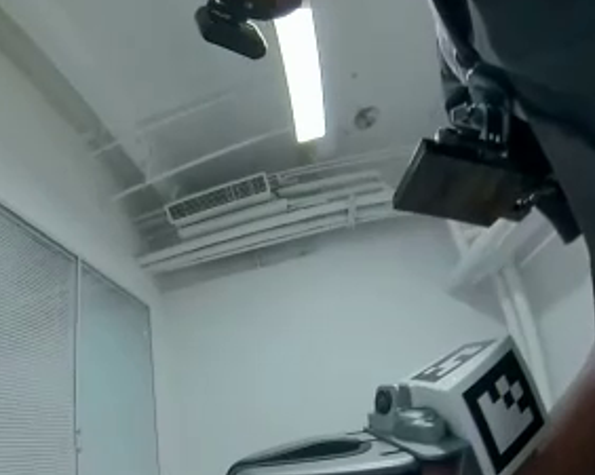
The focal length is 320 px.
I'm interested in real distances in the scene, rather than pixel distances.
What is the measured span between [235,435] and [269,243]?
5.703 ft

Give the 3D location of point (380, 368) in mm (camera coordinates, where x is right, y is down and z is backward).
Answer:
(748, 1042, -2641)

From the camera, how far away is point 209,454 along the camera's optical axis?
2.177 meters

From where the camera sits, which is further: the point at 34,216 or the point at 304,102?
the point at 304,102

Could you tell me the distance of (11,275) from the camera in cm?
118.6

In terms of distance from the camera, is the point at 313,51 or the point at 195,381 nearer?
the point at 313,51

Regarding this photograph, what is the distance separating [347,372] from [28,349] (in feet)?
7.863

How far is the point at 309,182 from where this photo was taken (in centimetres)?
297.3

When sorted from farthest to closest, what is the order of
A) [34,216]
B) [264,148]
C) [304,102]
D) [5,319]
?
[264,148]
[304,102]
[34,216]
[5,319]

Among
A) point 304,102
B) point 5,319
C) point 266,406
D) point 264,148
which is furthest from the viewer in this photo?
point 264,148

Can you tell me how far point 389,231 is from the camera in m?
3.350

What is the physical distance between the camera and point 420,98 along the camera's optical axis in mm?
2981

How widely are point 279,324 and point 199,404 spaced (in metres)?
1.028

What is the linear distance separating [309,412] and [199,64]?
111.34 inches

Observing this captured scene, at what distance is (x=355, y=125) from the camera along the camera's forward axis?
8.178 feet

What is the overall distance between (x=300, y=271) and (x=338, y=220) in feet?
1.929

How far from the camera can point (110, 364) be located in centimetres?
178.4

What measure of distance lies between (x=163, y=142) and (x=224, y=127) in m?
0.535

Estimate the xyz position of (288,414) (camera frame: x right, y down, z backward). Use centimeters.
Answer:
(0.1, 143.0, -241.0)

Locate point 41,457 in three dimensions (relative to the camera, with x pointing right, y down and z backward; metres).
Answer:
(-1.159, 1.014, -0.911)

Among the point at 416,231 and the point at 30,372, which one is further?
the point at 416,231

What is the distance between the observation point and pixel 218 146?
9.488 feet

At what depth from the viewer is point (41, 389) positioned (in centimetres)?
109.9
